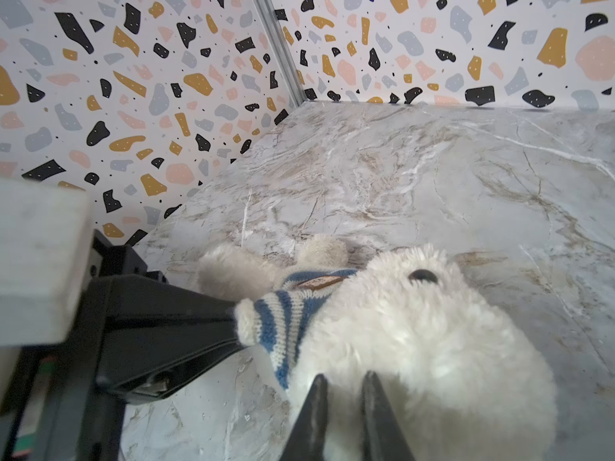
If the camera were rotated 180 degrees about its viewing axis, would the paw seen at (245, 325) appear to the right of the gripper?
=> yes
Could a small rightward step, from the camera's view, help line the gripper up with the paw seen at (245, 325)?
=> no
